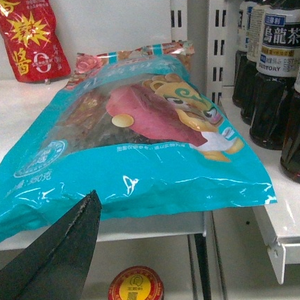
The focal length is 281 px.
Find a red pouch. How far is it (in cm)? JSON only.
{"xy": [24, 31], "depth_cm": 44.3}
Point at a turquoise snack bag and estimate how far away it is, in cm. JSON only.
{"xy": [119, 156], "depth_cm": 20.1}
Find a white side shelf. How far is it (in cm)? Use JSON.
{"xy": [0, 107], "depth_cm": 39.3}
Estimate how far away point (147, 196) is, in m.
0.19
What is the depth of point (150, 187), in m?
0.18
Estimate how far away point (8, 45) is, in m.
0.45
